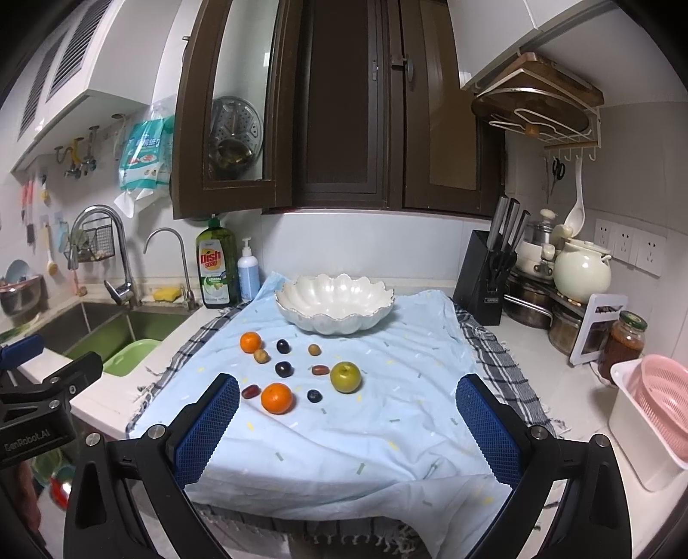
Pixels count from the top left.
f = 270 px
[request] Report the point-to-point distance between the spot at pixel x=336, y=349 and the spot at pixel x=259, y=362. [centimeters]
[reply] 15.3
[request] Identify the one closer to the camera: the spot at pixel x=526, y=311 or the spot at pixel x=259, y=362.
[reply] spot at pixel x=259, y=362
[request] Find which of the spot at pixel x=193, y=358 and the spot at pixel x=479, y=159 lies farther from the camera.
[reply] spot at pixel x=479, y=159
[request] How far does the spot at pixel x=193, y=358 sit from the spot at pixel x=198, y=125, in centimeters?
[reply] 49.5
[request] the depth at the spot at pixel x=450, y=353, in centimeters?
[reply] 49.4
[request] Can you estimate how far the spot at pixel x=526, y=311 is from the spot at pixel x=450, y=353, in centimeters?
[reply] 31.1
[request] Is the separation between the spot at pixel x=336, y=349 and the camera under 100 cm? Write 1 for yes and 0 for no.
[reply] 1
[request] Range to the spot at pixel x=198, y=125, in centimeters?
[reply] 42.0
